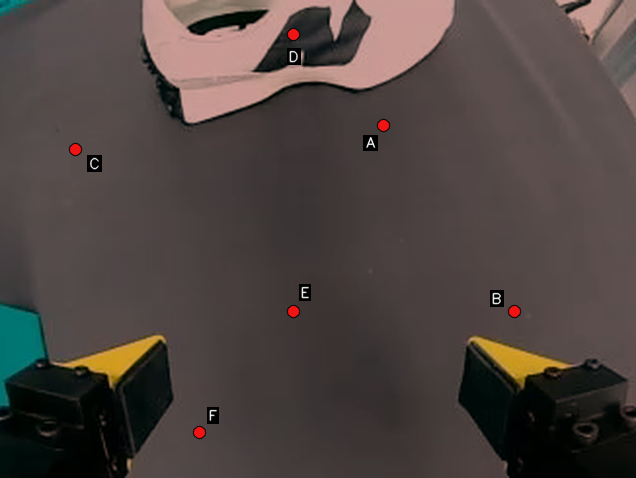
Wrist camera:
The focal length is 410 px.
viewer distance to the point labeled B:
31 centimetres
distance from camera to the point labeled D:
28 centimetres
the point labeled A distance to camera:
35 centimetres
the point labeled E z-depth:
30 centimetres
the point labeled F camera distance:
27 centimetres
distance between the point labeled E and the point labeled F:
12 centimetres
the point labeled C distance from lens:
32 centimetres
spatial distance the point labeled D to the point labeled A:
11 centimetres
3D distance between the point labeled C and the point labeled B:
41 centimetres
